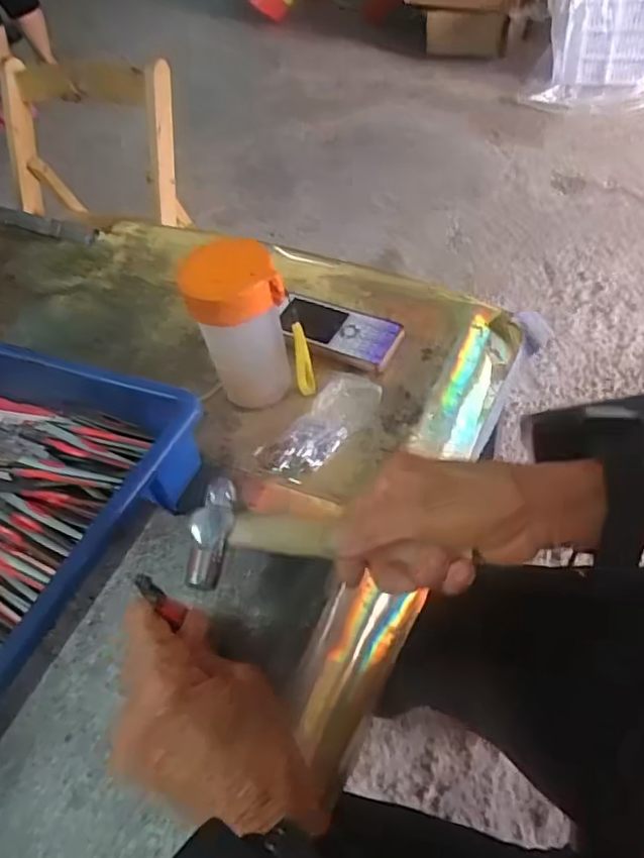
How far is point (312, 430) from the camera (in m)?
0.503
